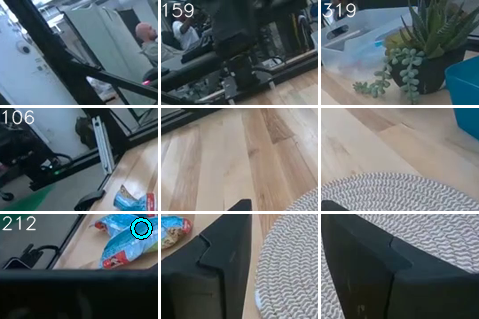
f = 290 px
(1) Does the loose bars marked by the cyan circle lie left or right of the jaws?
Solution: Left.
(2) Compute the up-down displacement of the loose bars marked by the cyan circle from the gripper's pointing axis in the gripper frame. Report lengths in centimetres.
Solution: Down: 14.2 cm.
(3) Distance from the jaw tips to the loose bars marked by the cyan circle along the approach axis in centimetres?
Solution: 20.2 cm.
